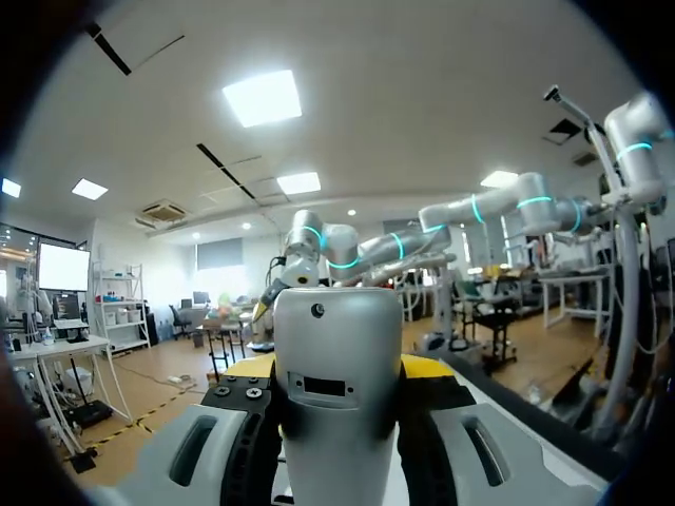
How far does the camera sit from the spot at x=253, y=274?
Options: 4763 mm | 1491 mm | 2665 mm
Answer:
4763 mm
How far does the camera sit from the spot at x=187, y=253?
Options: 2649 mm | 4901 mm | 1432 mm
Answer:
4901 mm
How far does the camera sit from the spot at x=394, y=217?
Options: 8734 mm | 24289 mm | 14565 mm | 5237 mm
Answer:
5237 mm
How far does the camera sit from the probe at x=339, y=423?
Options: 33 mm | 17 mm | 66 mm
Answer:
66 mm
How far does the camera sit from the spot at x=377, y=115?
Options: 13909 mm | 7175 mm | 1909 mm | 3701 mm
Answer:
1909 mm
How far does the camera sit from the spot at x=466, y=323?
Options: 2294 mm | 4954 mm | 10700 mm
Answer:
2294 mm
